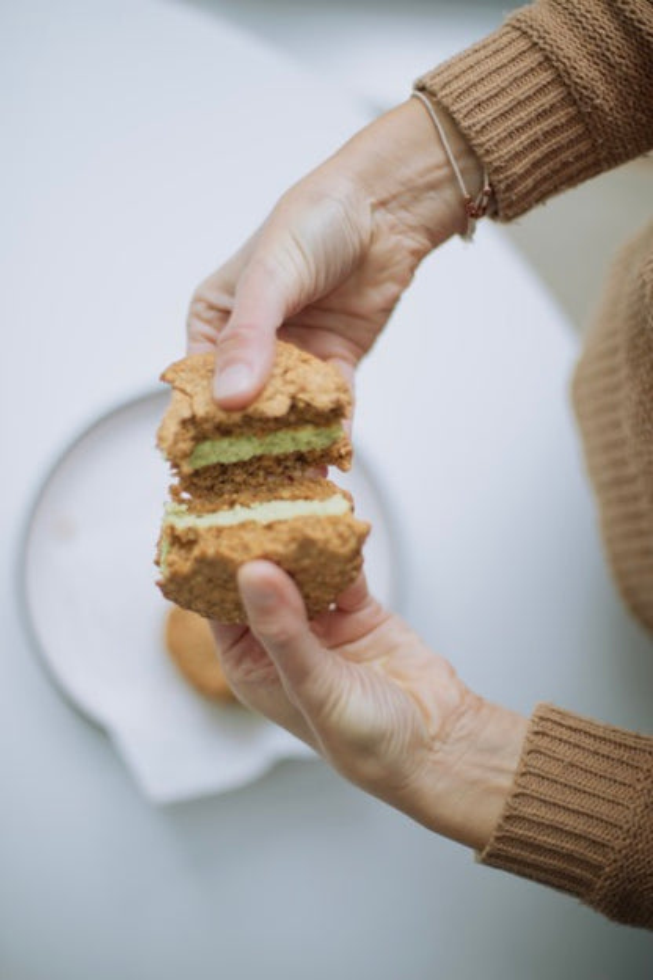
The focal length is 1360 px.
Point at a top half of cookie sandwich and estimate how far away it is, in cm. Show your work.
Pixel: (258, 426)
Edge pixels: (157, 438), (350, 407)
Size in the image = sqrt((350 - 157)**2 + (438 - 407)**2) = 195 px
Actual size ~ 6.8 cm
Distance from the camera = focal length * actual size / size in the image = 1360 * 6.8 / 195 = 47.4 cm
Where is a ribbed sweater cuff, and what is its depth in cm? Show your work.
Pixel: (515, 118)
Edge pixels: (470, 47), (561, 189)
Size in the image = sqrt((561 - 470)**2 + (189 - 47)**2) = 169 px
Actual size ~ 6.7 cm
Distance from the camera = focal length * actual size / size in the image = 1360 * 6.7 / 169 = 53.9 cm
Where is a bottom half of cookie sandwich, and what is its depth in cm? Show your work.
Pixel: (259, 533)
Edge pixels: (157, 559), (368, 528)
Size in the image = sqrt((368 - 157)**2 + (559 - 528)**2) = 213 px
Actual size ~ 7.3 cm
Distance from the camera = focal length * actual size / size in the image = 1360 * 7.3 / 213 = 46.6 cm
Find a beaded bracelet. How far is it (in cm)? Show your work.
Pixel: (468, 200)
Edge pixels: (419, 91), (473, 236)
Size in the image = sqrt((473 - 419)**2 + (236 - 91)**2) = 155 px
Actual size ~ 6.3 cm
Distance from the camera = focal length * actual size / size in the image = 1360 * 6.3 / 155 = 55.3 cm
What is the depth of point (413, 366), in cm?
62.7
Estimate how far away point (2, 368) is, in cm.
58.6
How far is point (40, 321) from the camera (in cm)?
59.1
